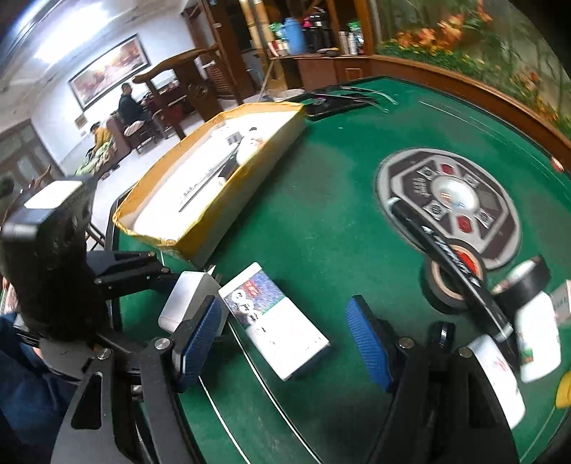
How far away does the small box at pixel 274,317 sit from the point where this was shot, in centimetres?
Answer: 12 centimetres.
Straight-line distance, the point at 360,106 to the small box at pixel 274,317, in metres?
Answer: 0.41 metres.
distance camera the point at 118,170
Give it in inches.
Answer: 114 inches.
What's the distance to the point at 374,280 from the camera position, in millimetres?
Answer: 163 millimetres.
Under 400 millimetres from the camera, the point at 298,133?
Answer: Yes.
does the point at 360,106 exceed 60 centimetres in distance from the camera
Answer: No.
